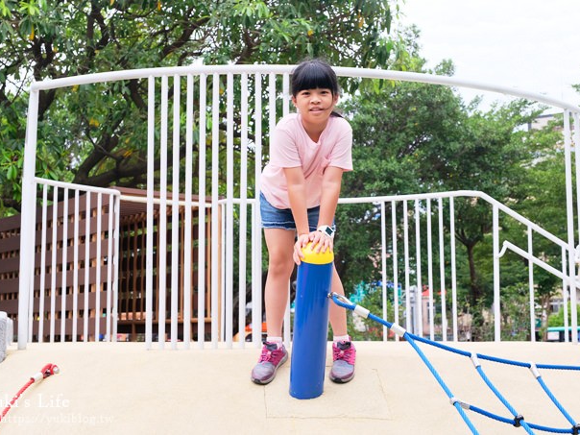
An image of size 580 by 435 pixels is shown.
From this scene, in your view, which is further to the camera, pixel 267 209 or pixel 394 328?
pixel 267 209

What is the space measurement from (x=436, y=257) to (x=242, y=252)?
11.8m

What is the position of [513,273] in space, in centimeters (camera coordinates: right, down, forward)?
(534, 133, 1598)

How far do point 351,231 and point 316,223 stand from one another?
1078 cm

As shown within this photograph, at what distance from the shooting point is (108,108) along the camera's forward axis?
7919 mm

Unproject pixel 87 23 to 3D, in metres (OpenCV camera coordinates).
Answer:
(-2.17, -2.08, 7.23)

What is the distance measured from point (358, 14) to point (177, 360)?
5.62m

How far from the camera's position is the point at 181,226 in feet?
21.5

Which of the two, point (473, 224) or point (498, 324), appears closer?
point (498, 324)

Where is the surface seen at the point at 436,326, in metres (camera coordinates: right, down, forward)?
(3.60, 2.67, 16.45)

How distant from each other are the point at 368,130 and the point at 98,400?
1259cm

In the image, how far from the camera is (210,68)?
104 inches

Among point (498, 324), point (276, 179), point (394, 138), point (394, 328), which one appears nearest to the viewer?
point (394, 328)

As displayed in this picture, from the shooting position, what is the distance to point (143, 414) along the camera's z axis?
2.02m

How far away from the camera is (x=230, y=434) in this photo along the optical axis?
192cm

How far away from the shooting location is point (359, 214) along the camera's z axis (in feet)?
44.0

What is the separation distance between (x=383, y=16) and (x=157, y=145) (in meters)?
2.95

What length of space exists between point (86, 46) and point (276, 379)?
584 cm

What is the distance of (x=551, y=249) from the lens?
1480 cm

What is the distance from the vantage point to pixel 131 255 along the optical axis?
667 centimetres

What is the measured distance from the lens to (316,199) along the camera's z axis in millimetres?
2354

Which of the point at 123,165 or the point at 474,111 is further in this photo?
the point at 474,111

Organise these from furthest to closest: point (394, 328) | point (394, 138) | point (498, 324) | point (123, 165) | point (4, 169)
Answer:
point (394, 138)
point (123, 165)
point (4, 169)
point (498, 324)
point (394, 328)
